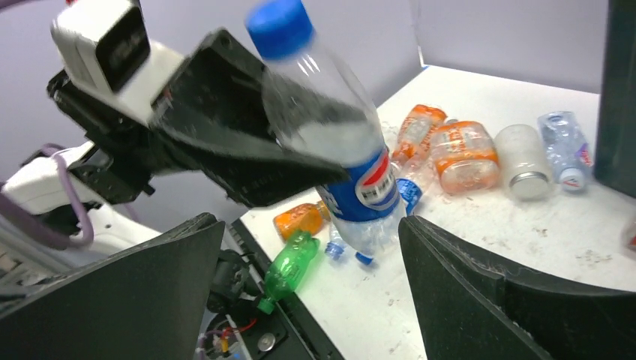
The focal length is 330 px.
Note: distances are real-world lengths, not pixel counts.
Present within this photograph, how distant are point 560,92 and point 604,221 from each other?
0.337 meters

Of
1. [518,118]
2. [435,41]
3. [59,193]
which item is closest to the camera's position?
[59,193]

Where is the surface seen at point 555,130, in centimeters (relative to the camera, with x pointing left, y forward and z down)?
(-43.6, 58.6, -8.9)

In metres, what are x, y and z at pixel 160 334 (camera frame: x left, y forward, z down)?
(0.044, 0.092, 0.044)

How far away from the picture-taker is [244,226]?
783mm

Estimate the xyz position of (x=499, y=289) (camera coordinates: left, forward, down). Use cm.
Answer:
(-4.0, 7.0, 2.4)

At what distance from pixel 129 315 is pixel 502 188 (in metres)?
0.629

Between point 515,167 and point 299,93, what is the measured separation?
491 mm

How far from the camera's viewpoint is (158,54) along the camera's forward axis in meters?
0.212

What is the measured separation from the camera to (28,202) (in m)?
0.411

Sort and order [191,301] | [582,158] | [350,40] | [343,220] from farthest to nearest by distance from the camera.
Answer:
[350,40], [582,158], [343,220], [191,301]

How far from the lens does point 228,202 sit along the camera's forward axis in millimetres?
825

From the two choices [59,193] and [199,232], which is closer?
[199,232]

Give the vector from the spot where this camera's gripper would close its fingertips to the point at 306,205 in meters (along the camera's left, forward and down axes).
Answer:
(0.016, 0.511, 0.035)

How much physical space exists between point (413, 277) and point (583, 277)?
45.2 cm

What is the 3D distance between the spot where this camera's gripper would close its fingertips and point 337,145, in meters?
0.055

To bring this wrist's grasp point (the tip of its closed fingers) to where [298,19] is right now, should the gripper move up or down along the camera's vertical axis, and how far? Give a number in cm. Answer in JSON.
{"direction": "up", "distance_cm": 9.0}

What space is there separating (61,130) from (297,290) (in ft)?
1.700

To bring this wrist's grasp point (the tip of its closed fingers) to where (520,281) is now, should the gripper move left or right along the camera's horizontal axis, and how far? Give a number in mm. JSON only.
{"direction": "right", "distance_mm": 47}

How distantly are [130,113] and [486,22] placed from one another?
80.6cm

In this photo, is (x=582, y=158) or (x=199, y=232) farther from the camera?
(x=582, y=158)

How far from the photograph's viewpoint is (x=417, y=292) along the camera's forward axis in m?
0.124

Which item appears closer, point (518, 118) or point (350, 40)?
point (518, 118)

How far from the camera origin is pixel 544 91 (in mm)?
702

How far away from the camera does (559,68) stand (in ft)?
2.217

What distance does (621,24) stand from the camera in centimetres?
34.8

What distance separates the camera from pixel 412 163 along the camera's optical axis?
64.5cm
